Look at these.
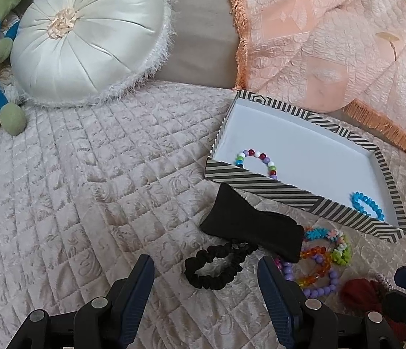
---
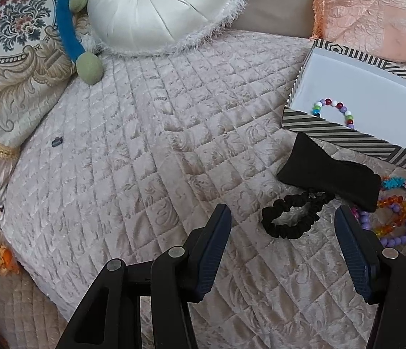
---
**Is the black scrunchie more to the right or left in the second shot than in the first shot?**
right

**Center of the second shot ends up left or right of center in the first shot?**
left

